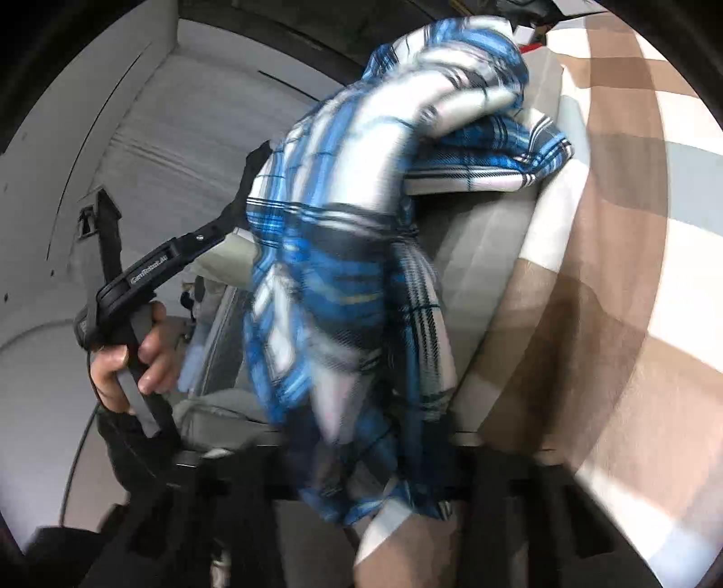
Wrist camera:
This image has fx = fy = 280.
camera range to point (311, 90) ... 181.8 cm
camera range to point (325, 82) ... 170.7 cm
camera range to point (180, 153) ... 187.6 cm
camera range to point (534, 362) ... 8.5 cm
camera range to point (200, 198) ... 217.3 cm
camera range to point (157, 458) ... 15.2 cm
